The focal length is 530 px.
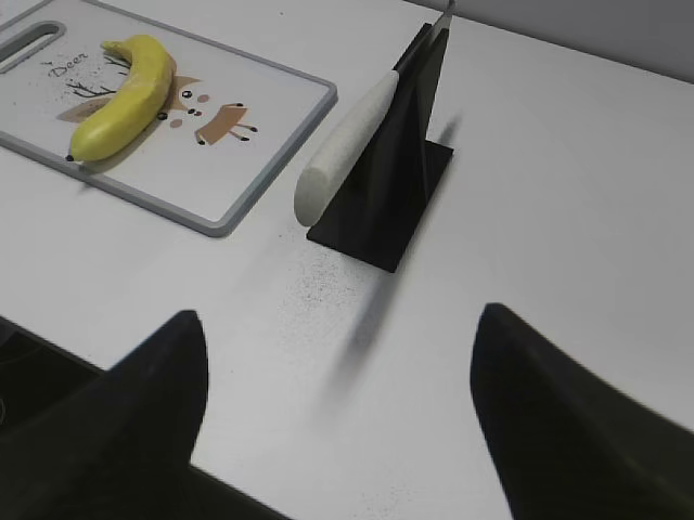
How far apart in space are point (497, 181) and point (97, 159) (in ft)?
1.131

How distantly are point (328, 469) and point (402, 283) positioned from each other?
14.6 cm

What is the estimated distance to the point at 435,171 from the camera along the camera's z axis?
479 millimetres

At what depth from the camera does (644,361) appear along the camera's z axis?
379 millimetres

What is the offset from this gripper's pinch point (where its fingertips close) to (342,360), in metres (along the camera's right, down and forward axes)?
(-0.004, 0.058, 0.246)

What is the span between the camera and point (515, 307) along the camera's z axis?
0.400 m

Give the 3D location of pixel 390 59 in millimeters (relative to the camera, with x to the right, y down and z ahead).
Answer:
(46, -198, 583)

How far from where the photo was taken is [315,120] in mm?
510

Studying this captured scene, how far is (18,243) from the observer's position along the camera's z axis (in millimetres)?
412

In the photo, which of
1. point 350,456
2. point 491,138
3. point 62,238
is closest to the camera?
point 350,456

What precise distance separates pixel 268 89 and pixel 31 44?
255mm

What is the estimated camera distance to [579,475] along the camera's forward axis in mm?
74

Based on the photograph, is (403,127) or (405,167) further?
(405,167)

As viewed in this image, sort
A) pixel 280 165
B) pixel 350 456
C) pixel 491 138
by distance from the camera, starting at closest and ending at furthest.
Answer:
pixel 350 456
pixel 280 165
pixel 491 138

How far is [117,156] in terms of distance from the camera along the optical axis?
0.465m

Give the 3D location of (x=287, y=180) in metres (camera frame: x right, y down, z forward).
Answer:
(-0.054, -0.053, 0.469)

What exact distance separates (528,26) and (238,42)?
1.114ft

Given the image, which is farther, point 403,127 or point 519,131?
point 519,131

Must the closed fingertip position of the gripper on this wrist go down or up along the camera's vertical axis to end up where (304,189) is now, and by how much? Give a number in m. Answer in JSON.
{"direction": "up", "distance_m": 0.051}

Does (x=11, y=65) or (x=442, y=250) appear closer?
(x=442, y=250)

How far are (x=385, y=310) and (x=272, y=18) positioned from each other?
39.6 cm

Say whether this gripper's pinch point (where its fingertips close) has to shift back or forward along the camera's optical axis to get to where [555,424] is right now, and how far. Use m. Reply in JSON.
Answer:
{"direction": "back", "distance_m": 0.039}

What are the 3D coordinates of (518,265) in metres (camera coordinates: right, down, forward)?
(0.135, 0.021, 0.424)

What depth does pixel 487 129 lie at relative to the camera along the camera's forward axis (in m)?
0.524

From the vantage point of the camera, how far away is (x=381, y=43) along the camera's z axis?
59.9 centimetres

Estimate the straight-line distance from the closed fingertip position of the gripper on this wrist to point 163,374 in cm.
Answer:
4.2
